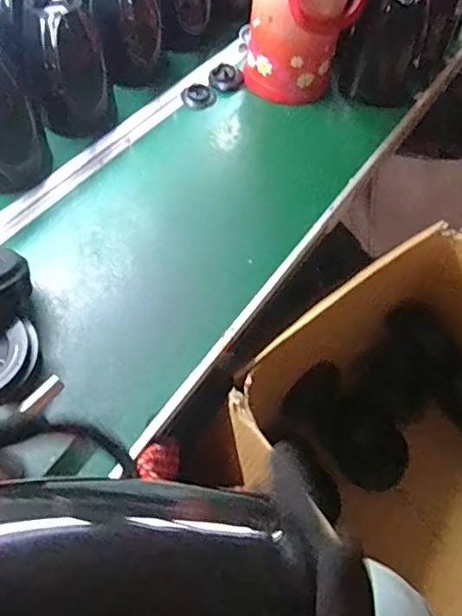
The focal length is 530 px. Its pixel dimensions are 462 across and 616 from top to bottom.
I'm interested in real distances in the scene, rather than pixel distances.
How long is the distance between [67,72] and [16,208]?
0.707ft

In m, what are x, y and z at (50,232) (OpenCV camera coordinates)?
(-0.245, -0.105, 0.711)

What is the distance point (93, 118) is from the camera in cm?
80.1

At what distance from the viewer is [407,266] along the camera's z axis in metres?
0.86

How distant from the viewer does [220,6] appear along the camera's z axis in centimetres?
94.7

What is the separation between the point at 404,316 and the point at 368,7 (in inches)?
20.13

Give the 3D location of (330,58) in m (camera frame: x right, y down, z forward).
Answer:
(0.164, -0.412, 0.822)

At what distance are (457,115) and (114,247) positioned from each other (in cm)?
111.7

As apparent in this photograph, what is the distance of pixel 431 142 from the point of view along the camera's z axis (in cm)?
145.3

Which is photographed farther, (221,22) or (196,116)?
(221,22)

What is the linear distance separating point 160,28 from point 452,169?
77.8 centimetres

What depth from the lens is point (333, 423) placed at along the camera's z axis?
0.92 m

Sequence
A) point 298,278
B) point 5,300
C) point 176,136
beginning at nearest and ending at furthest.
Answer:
1. point 5,300
2. point 176,136
3. point 298,278

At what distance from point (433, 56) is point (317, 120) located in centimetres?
24.1

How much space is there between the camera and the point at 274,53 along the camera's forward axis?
2.603ft

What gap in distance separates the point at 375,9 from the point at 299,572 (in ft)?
2.71

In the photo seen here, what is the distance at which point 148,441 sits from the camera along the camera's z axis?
1.917 ft

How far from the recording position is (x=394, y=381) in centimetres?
91.4

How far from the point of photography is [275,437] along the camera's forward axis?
91.2cm

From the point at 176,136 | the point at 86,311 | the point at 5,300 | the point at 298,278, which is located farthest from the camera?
the point at 298,278

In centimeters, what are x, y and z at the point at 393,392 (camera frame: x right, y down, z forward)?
(27.3, 13.7, 91.3)

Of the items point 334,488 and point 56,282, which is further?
point 334,488
